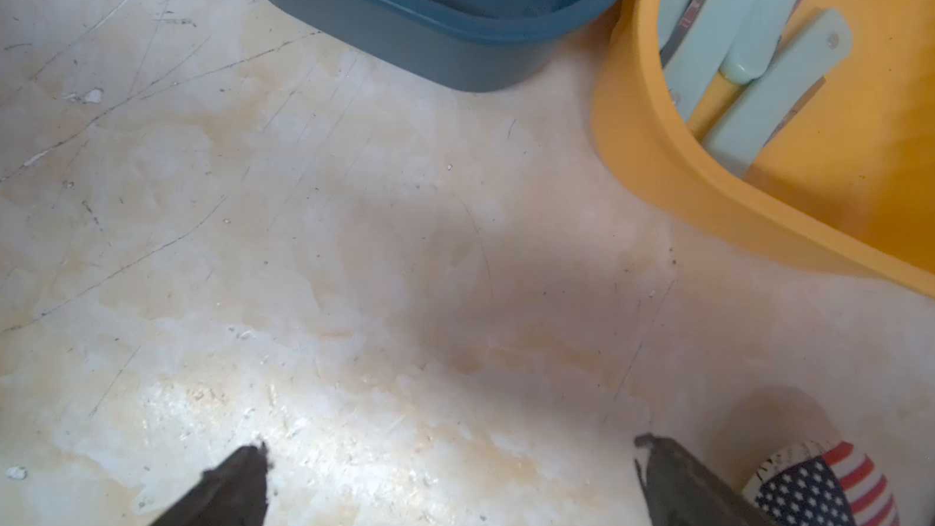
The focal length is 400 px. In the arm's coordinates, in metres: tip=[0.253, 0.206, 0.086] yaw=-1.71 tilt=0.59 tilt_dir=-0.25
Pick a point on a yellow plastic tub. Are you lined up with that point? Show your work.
Yellow plastic tub: pixel (878, 190)
Going straight down, the gripper lands at: (438, 400)
Error right in the image ~ 0.207 m
Error up in the image ~ 0.090 m
Image right, in the arm's axes = (cos(yaw), sin(yaw)) = (cos(-1.71), sin(-1.71)) = (-0.139, -0.990)
Image up, in the arm's axes = (-sin(yaw), cos(yaw)) = (0.990, -0.139)
Move = error right * image right + error up * image up = 0.207 * (-0.139, -0.990) + 0.090 * (0.990, -0.139) = (0.060, -0.217) m
Goal = tip + move = (0.253, 0.206) + (0.060, -0.217) = (0.313, -0.011) m
Length of the move = sqrt(0.060**2 + (-0.217)**2) = 0.225 m
Lined up (within 0.02 m)? 0.225 >= 0.02, so no
